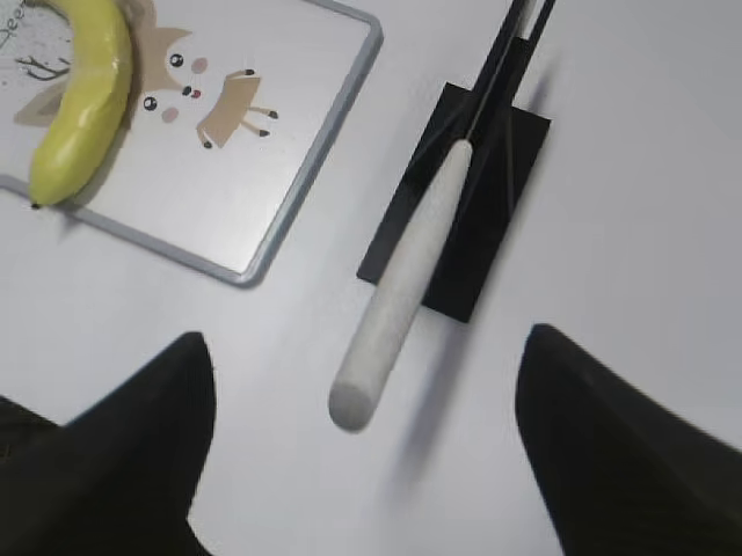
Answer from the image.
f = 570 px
1. How far does the hand need to go straight ahead to be even with the knife handle?
3.6 inches
2. Which way, and how far, should the hand shift sideways to be centered on the knife handle?
0.6 inches right
